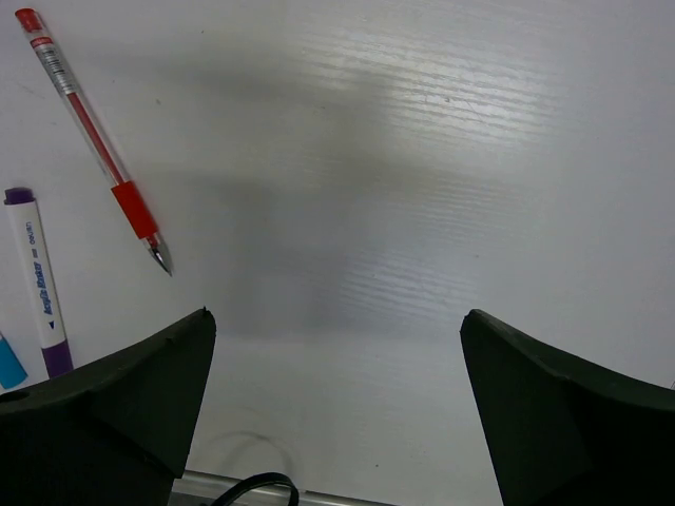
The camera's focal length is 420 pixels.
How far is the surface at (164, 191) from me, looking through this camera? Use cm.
Seen from the camera, the surface at (164, 191) lies at a depth of 21.6 cm.
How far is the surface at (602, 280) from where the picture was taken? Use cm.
Along the camera's viewing axis, the surface at (602, 280) is 22.7 cm out.
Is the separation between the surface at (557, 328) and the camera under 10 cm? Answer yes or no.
no
